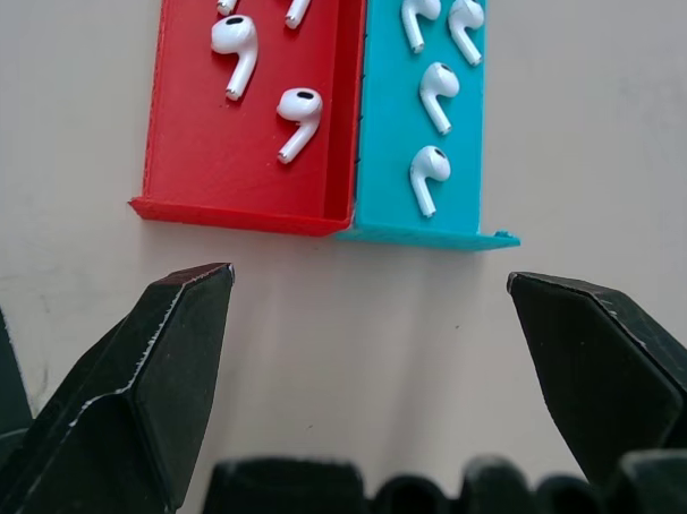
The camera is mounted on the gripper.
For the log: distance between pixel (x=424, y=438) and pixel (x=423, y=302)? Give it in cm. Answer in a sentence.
The 3D distance between pixel (x=424, y=438) and pixel (x=423, y=302) comes to 5.7 centimetres.

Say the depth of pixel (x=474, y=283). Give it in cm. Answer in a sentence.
Pixel (x=474, y=283) appears at a camera distance of 20.1 centimetres.

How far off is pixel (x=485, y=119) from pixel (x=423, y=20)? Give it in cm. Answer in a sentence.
The distance separating pixel (x=423, y=20) and pixel (x=485, y=119) is roughly 5.3 centimetres.

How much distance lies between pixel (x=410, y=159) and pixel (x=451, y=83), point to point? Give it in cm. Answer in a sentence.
The vector from pixel (x=410, y=159) to pixel (x=451, y=83) has a length of 3.7 centimetres.

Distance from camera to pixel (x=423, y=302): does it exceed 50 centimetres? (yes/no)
no

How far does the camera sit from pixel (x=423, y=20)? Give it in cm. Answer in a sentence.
The estimated depth of pixel (x=423, y=20) from the camera is 19.9 centimetres.

